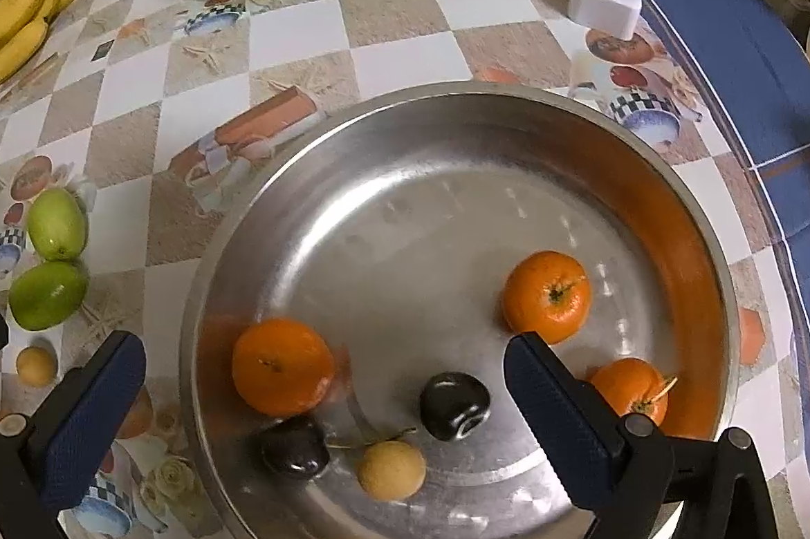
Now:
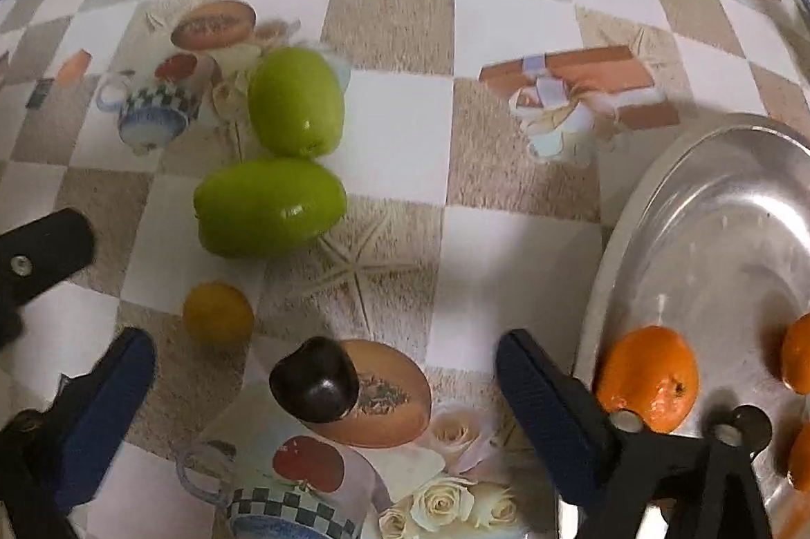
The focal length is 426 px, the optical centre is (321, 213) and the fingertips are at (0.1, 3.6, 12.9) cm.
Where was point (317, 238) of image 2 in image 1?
[81, 308]
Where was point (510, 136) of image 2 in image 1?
[184, 205]
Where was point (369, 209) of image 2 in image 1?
[105, 282]
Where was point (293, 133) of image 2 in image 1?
[46, 246]
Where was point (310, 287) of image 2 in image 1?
[82, 340]
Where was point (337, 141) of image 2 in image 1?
[82, 243]
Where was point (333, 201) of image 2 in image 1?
[75, 283]
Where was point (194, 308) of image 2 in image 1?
[19, 364]
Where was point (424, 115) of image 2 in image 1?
[134, 208]
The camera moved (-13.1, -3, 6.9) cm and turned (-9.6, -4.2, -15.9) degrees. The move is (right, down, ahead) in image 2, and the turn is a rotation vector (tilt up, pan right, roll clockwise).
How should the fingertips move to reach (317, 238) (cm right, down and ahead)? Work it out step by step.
Same point in image 1: (81, 308)
Lens distortion: too large to triangulate
Estimated depth ≈ 15.1 cm
Right of the camera = (x - centre x) × depth / focal length = (317 - 321) × 15.1 / 426 = -0.1 cm
Down from the camera = (y - centre y) × depth / focal length = (238 - 213) × 15.1 / 426 = 0.9 cm
From the fingertips = (right, down, depth) - fingertips = (-0.1, 0.9, 15.1) - (0.1, 3.6, 12.9) = (-0.2, -2.7, 2.2) cm
Between the fingers? no
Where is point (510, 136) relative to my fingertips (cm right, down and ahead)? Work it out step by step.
Same point in image 1: (184, 205)
Lens distortion: too large to triangulate
Estimated depth ≈ 16.5 cm
Right of the camera ≈ 8.0 cm
Down from the camera ≈ -3.2 cm
From the fingertips = (right, down, depth) - fingertips = (8.0, -3.2, 16.5) - (0.1, 3.6, 12.9) = (7.9, -6.8, 3.6) cm
Between the fingers? no
